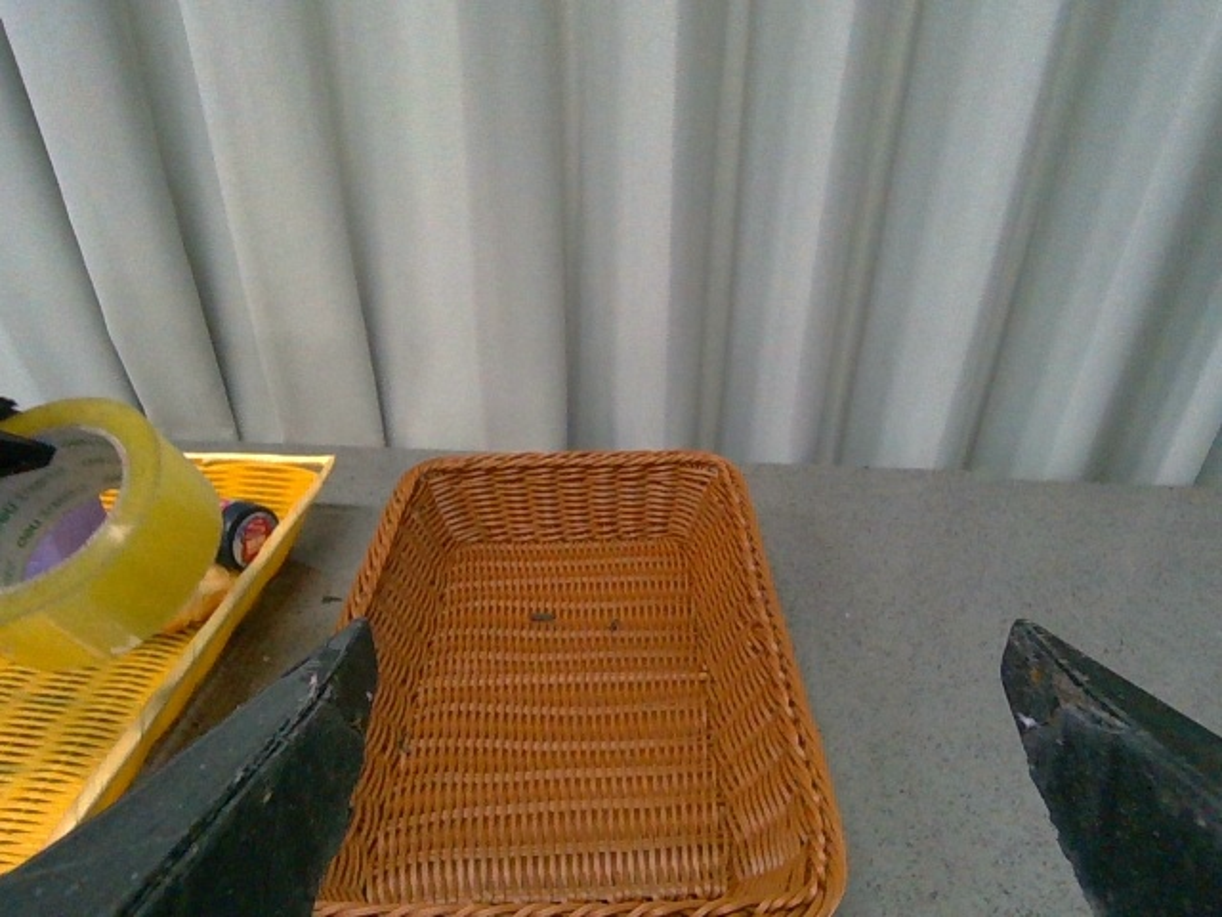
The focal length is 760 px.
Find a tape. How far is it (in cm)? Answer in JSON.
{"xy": [69, 616], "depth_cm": 29.0}
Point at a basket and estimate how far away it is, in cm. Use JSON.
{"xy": [592, 744], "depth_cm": 40.8}
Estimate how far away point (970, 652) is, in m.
0.489
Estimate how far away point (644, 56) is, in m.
0.544
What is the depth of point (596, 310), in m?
0.662
